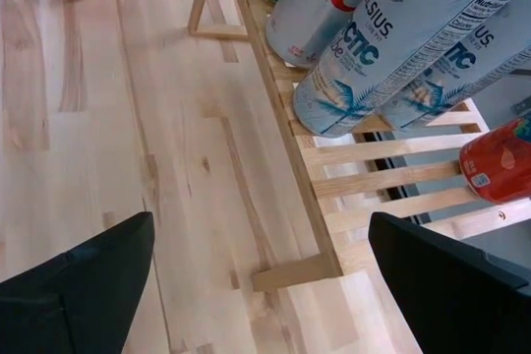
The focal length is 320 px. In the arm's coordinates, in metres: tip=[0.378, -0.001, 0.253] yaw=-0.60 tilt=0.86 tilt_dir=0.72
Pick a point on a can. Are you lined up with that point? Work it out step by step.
Can: at (400, 33)
Going straight down, the gripper lands at: (180, 298)
Offset right in the image ≈ 0.074 m
Offset up in the image ≈ 0.109 m
Image right, in the arm's axes = (cos(yaw), sin(yaw)) = (cos(-0.60), sin(-0.60)) = (0.825, -0.565)
Image up, in the arm's axes = (-sin(yaw), cos(yaw)) = (0.565, 0.825)
Move = offset right × image right + offset up × image up = 0.074 × (0.825, -0.565) + 0.109 × (0.565, 0.825) = (0.123, 0.048) m
New position = tip + move = (0.378, -0.001) + (0.123, 0.048) = (0.501, 0.047) m
Distance to move = √(0.123² + 0.048²) = 0.132 m
Lined up (within 0.02 m)? 0.132 ≥ 0.02, so no
